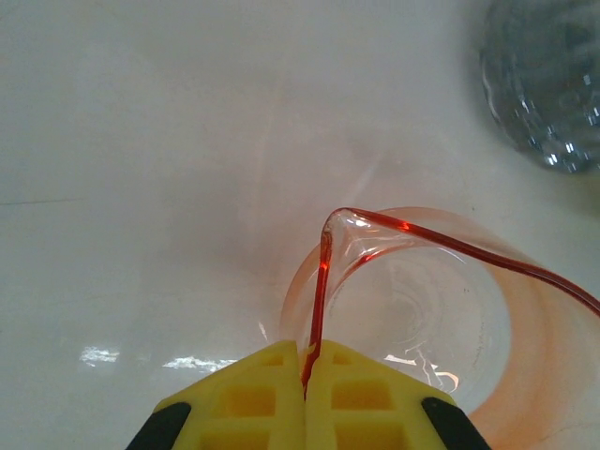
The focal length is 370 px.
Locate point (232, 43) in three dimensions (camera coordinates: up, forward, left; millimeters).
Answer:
(76, 155, 28)

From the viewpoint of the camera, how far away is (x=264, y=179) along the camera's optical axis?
16.2 centimetres

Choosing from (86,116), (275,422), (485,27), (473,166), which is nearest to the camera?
(275,422)

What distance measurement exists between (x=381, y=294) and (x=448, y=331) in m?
0.040

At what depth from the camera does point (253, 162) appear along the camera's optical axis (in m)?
0.160

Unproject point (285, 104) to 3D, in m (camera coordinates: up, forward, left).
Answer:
(0.053, 0.162, 0.007)

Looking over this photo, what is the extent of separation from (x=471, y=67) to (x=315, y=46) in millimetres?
82

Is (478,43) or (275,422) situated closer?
(275,422)

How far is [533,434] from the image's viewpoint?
19.5 cm

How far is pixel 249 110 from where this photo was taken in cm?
15.8

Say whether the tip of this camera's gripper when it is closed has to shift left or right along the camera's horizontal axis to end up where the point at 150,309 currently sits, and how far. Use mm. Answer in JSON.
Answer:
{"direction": "left", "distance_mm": 64}

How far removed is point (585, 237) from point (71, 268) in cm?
26.6

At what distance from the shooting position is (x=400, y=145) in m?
0.178

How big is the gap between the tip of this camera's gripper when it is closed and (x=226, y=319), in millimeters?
77

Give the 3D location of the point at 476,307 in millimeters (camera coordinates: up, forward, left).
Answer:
(-42, 182, -88)

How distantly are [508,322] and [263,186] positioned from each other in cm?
14.3

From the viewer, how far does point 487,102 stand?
18.8 centimetres

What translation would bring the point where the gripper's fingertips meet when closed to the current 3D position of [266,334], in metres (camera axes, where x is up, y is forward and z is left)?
(-0.015, 0.074, 0.017)

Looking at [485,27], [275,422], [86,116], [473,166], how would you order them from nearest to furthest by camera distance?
1. [275,422]
2. [86,116]
3. [485,27]
4. [473,166]

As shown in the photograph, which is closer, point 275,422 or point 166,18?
point 275,422

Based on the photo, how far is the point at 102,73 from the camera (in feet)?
0.469

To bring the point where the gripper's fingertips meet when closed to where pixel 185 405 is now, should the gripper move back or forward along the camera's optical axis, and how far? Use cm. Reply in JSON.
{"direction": "back", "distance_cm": 3.1}

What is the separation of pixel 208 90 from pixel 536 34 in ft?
0.467

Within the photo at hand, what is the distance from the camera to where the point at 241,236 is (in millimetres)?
161

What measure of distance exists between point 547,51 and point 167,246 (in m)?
0.187

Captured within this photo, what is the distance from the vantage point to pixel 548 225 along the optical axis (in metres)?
0.205

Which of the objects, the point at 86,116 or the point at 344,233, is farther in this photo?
the point at 344,233
